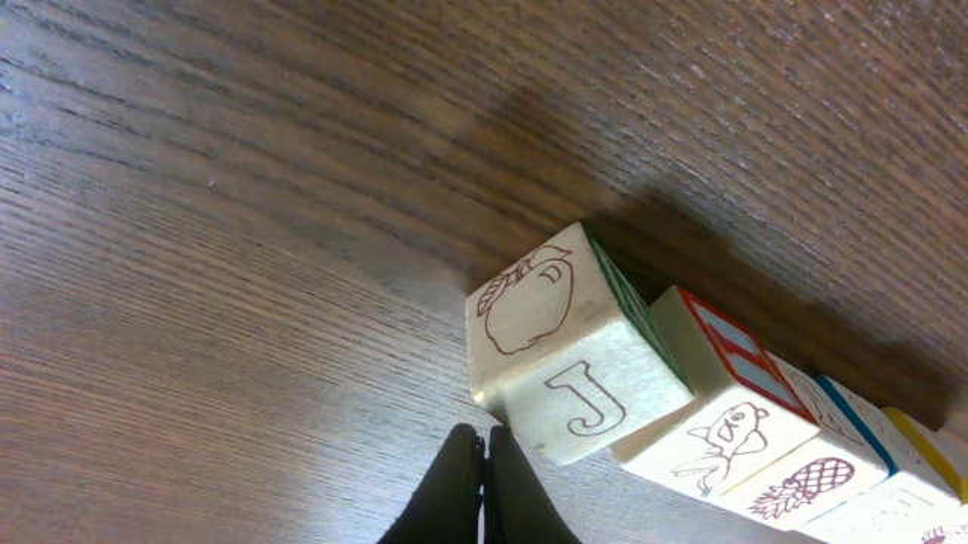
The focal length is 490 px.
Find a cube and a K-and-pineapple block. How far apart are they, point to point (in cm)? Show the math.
Cube: at (577, 380), depth ≈ 8.3 cm
K-and-pineapple block: at (835, 467), depth ≈ 10.2 cm
Gap across the image ≈ 6.3 cm
Depth gap = 10.2 - 8.3 = 1.9 cm
Straight-line distance = √(gap across the image² + depth gap²) = √(6.3² + 1.9²) = 6.6 cm
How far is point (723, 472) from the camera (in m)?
0.10
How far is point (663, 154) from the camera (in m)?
0.09
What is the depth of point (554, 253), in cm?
9.6
